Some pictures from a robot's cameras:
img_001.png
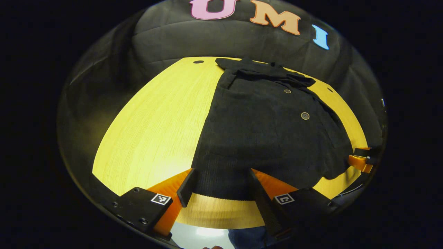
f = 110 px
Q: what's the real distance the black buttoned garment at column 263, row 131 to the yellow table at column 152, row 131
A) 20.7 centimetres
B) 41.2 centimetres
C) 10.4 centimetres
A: A
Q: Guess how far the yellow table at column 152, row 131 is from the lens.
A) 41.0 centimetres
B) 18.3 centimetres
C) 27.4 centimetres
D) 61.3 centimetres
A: B
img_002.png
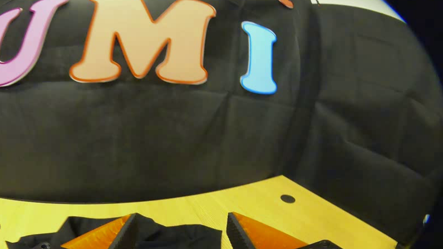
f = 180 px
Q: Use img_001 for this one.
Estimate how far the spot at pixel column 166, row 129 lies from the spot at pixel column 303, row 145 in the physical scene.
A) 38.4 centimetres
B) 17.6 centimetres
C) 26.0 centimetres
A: C
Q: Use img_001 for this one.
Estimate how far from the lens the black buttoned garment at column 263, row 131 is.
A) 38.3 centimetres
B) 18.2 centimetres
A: B
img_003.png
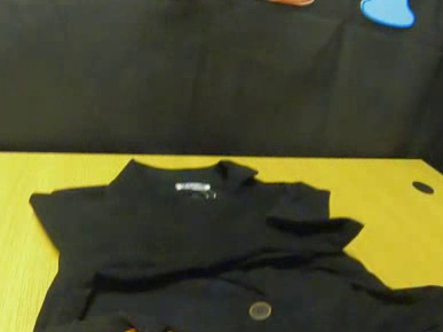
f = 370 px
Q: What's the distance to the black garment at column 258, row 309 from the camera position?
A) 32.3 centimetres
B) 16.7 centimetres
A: A
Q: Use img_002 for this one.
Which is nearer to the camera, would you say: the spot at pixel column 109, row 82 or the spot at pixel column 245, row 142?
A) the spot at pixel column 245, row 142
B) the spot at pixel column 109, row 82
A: B
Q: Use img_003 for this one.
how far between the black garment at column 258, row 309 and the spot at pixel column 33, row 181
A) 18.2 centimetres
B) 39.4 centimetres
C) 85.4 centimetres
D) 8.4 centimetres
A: B
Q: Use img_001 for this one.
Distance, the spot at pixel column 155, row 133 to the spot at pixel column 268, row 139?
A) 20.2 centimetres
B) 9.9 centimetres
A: A
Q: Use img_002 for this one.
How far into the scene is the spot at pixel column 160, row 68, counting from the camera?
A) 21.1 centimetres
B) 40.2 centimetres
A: B
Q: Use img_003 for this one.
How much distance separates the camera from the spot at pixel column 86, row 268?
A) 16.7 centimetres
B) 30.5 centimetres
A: B
